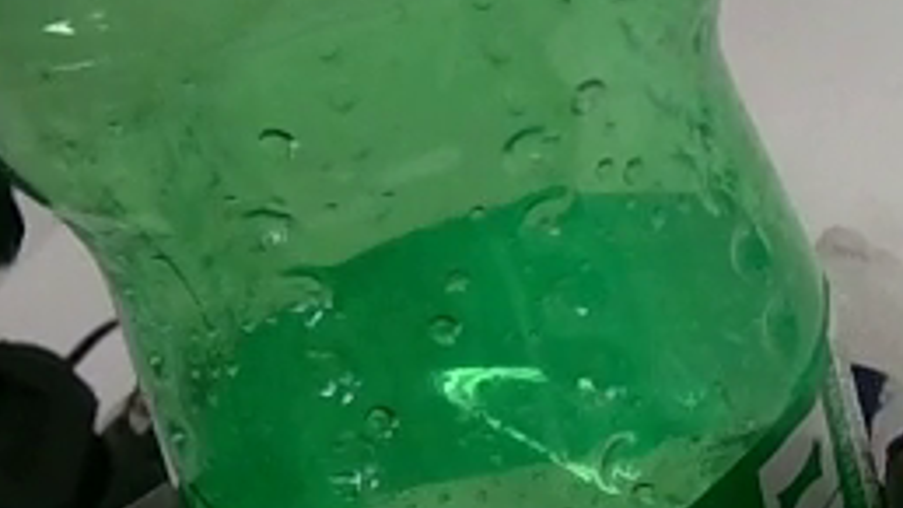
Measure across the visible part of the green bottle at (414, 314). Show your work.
Physical size ~ 5.0 cm
Edge pixels: (149, 388), (790, 211)
Size in pixels = sqrt((790 - 149)**2 + (388 - 211)**2) = 665 px
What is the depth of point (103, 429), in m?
0.652
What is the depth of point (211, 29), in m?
0.084
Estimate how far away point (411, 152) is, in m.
0.089
